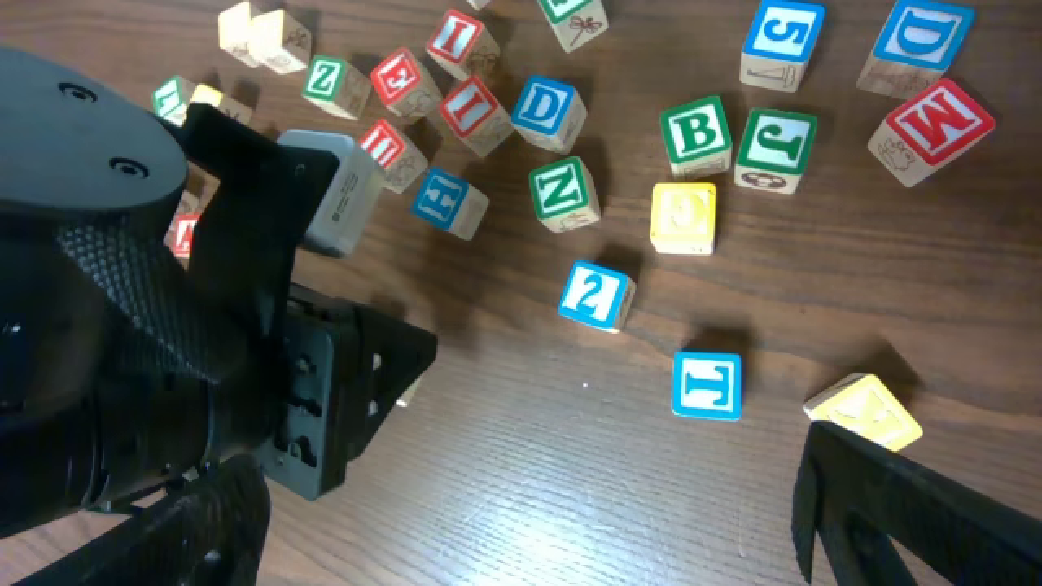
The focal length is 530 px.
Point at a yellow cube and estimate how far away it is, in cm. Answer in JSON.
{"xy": [858, 406], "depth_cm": 22.4}
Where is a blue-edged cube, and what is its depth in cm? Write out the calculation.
Pixel: (707, 371)
Edges: (673, 386), (741, 386)
Apparent span = 741 - 673 = 68 px
Actual span ~ 3.0 cm
Depth = focal length * actual span / apparent span = 530 * 3.0 / 68 = 23.4 cm
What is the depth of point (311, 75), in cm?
35.9
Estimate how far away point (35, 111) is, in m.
0.101
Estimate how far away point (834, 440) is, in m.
0.085
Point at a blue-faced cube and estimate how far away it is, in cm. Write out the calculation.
Pixel: (450, 204)
Edges: (420, 188), (481, 219)
Apparent span = sqrt((481 - 420)**2 + (219 - 188)**2) = 68 px
Actual span ~ 4.1 cm
Depth = focal length * actual span / apparent span = 530 * 4.1 / 68 = 32.0 cm
